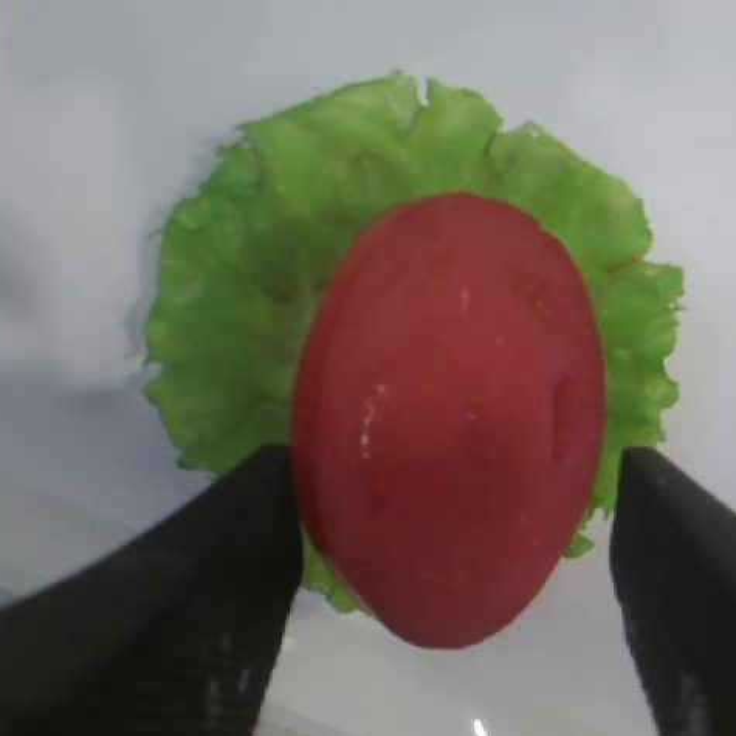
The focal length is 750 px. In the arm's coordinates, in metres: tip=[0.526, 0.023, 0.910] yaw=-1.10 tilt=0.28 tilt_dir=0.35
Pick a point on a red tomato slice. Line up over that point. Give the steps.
Red tomato slice: at (451, 419)
Spot straight below the gripper: (460, 503)
Error right in the image ≈ -0.001 m
Error up in the image ≈ 0.014 m
Image right, in the arm's axes = (cos(yaw), sin(yaw)) = (cos(-1.10), sin(-1.10)) = (0.454, -0.891)
Image up, in the arm's axes = (-sin(yaw), cos(yaw)) = (0.891, 0.454)
Move = error right * image right + error up * image up = -0.001 * (0.454, -0.891) + 0.014 * (0.891, 0.454) = (0.012, 0.007) m
Goal = tip + move = (0.526, 0.023) + (0.012, 0.007) = (0.538, 0.030) m
Distance to move = sqrt(0.012^2 + 0.007^2) = 0.014 m
Lined up before moving (within 0.02 m)? 0.014 < 0.02, so yes
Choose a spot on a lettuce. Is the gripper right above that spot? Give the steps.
Lettuce: at (273, 262)
Spot straight below the gripper: (460, 503)
Error right in the image ≈ -0.038 m
Error up in the image ≈ 0.040 m
Image right, in the arm's axes = (cos(yaw), sin(yaw)) = (cos(-1.10), sin(-1.10)) = (0.454, -0.891)
Image up, in the arm's axes = (-sin(yaw), cos(yaw)) = (0.891, 0.454)
Move = error right * image right + error up * image up = -0.038 * (0.454, -0.891) + 0.040 * (0.891, 0.454) = (0.018, 0.052) m
Goal = tip + move = (0.526, 0.023) + (0.018, 0.052) = (0.544, 0.075) m
Distance to move = sqrt(0.018^2 + 0.052^2) = 0.055 m
Lined up (within 0.02 m)? 0.055 >= 0.02, so no
